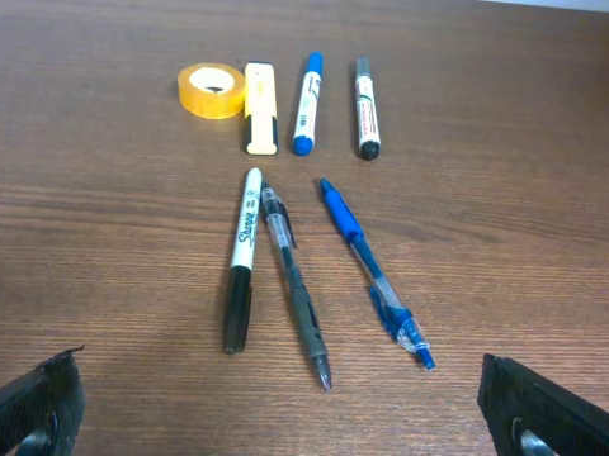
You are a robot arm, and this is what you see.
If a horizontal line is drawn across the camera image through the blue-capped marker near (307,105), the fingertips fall below it.
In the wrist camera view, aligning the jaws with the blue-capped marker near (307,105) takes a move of 0.016 m right and 0.021 m up.
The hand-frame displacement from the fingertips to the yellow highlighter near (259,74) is 0.025 m left, 0.043 m up and 0.311 m forward.
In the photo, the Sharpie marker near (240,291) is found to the left of the gripper.
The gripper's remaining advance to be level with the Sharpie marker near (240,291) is 0.121 m.
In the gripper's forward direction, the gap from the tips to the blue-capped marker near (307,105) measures 0.276 m.
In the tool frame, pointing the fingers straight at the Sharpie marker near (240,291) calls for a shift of 0.026 m left and 0.057 m down.
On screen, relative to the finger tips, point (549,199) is higher.
